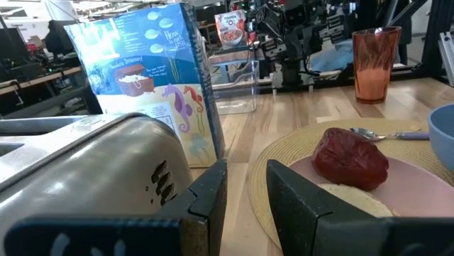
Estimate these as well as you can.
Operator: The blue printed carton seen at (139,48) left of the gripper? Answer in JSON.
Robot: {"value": true}
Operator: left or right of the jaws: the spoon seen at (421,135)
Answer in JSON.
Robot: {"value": "right"}
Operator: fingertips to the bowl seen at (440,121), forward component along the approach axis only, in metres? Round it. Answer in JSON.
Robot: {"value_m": 0.21}
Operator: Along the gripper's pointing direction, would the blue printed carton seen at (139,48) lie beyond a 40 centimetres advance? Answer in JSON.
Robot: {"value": false}
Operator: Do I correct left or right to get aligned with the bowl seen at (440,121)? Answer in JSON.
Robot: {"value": "right"}
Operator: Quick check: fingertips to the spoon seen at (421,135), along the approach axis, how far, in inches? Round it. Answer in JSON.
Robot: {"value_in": 10}
